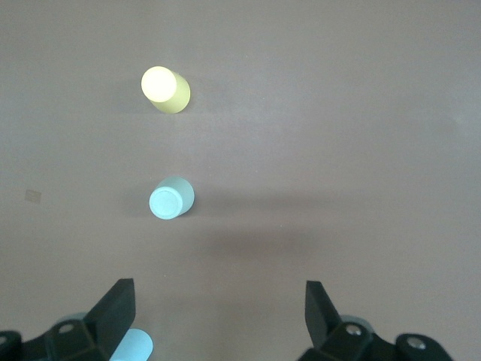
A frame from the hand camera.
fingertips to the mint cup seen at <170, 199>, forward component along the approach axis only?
Around 326 millimetres.

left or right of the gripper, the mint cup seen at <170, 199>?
Left.

